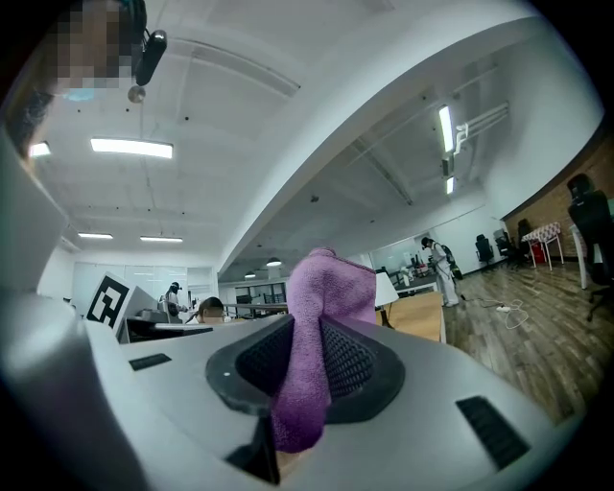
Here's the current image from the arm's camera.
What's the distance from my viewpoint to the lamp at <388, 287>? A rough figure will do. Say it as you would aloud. Seventy-six centimetres
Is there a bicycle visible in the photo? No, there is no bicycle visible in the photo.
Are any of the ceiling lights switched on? Yes, several of the ceiling lights are switched on.
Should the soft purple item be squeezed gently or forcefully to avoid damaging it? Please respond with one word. Gently
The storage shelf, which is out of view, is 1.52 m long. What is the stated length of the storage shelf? The stated length of the storage shelf is 1.52 m.
